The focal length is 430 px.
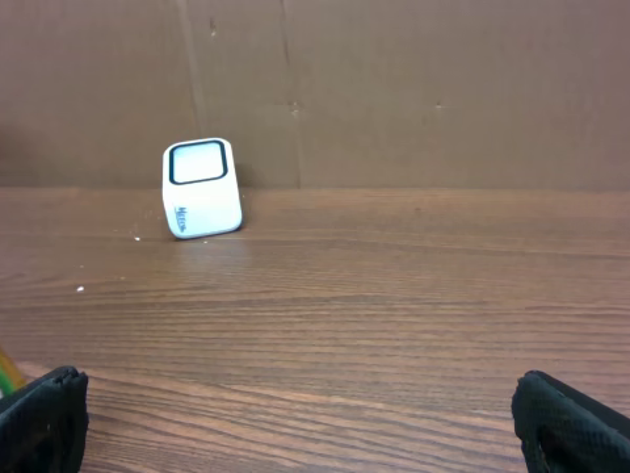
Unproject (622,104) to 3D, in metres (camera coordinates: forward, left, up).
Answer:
(0.505, -0.366, 0.157)

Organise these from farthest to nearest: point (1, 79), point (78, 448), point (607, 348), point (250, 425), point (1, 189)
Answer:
point (1, 189) > point (1, 79) > point (607, 348) > point (250, 425) > point (78, 448)

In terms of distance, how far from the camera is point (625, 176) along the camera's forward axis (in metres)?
0.543

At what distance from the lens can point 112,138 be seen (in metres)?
0.674

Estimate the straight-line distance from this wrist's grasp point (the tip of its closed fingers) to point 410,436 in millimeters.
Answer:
207

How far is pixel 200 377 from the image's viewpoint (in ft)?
1.069

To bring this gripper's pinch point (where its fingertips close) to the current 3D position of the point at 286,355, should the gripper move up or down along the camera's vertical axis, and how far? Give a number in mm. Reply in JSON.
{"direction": "down", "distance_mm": 60}

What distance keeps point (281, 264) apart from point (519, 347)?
0.240 metres

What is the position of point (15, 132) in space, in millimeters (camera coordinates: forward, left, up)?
(709, 508, 177)

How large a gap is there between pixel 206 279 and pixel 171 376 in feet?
0.431

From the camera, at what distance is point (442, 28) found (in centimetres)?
50.5

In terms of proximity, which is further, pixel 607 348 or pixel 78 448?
pixel 607 348

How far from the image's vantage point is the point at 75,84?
25.27 inches

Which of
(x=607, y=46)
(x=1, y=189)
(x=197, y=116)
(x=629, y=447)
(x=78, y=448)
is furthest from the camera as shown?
(x=1, y=189)

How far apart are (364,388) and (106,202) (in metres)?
0.517

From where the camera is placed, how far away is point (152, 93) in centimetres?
62.3

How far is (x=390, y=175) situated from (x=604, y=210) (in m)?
0.265

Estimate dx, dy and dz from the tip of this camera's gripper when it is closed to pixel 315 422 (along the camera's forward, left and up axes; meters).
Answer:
(0.190, -0.001, -0.090)

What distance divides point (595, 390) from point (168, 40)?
616 millimetres

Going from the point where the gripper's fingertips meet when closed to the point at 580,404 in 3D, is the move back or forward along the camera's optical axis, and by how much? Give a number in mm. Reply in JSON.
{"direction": "back", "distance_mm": 19}

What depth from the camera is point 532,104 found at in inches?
20.65

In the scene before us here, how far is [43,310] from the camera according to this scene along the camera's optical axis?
416 mm

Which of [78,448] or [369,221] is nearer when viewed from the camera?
[78,448]

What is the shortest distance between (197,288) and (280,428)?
0.192 metres

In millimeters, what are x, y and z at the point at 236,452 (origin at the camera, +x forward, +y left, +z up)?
(270, 50, -137)

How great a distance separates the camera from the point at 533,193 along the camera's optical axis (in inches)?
22.08
